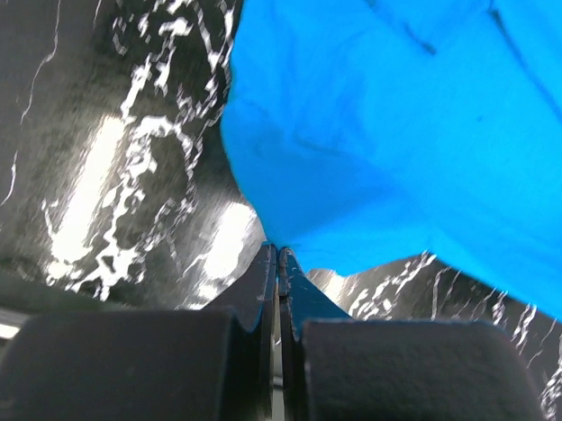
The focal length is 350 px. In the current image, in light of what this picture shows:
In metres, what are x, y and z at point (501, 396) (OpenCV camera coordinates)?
(0.019, 0.016, 0.029)

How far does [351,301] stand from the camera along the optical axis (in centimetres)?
35.7

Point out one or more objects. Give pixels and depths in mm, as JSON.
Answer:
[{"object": "glossy table", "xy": [93, 174], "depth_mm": 274}, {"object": "teal-blue t-shirt", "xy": [399, 129], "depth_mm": 337}]

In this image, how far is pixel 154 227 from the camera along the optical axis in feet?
0.962

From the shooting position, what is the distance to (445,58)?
33.6 cm

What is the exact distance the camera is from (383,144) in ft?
1.097

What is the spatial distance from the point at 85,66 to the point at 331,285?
281 mm

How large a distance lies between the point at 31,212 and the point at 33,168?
34 mm

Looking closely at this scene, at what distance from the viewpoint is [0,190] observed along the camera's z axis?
0.850 feet

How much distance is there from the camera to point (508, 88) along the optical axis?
0.362 meters

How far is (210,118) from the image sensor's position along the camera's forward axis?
0.290 meters

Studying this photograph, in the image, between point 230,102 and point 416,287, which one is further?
point 416,287

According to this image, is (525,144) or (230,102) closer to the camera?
(230,102)

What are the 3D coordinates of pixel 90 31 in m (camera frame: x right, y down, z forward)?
(-0.140, -0.132, 0.257)

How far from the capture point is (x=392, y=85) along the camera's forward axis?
327mm

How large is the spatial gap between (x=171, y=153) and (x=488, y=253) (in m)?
0.350

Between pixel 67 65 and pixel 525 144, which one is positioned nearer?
pixel 67 65
